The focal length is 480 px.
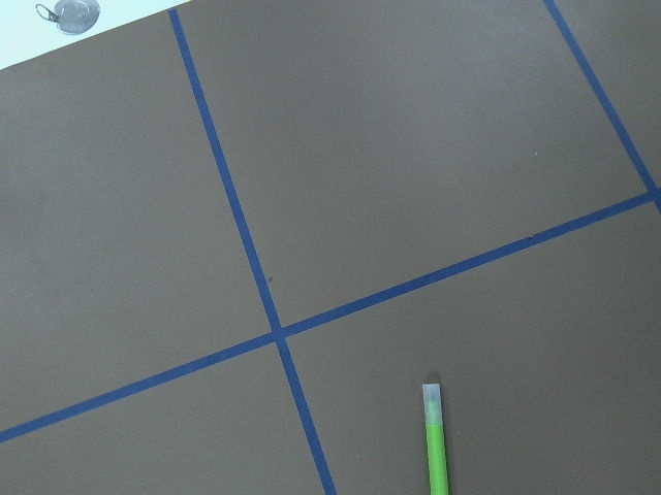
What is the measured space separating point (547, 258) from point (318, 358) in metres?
0.247

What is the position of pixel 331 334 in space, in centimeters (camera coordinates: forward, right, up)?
(47.0, 0.0, -8.4)

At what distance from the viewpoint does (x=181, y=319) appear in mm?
481

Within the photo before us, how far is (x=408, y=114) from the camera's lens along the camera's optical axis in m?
0.515

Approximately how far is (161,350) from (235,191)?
17.8 cm

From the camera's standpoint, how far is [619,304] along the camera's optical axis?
1.513 ft

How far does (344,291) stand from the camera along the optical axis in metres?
0.479

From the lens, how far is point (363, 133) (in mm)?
514

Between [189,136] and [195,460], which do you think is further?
[189,136]

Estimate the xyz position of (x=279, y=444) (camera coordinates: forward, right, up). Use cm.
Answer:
(45.1, -4.8, -18.4)

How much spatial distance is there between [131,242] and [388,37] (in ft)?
1.179

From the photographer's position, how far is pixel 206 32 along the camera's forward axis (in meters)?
0.551

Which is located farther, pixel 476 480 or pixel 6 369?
pixel 6 369

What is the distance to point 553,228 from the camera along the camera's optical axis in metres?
0.481

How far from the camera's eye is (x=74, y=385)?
47.3 centimetres

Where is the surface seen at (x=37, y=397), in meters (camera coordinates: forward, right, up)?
(0.472, -0.290, -0.147)

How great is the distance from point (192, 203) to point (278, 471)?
0.920ft

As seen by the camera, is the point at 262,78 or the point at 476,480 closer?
the point at 476,480

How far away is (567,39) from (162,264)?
49.9 centimetres

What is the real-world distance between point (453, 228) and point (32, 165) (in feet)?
1.512

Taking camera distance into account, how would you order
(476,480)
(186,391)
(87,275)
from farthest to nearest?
(87,275)
(186,391)
(476,480)

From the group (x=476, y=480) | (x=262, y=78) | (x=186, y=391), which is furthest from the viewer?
(x=262, y=78)

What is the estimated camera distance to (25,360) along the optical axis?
48.1 centimetres
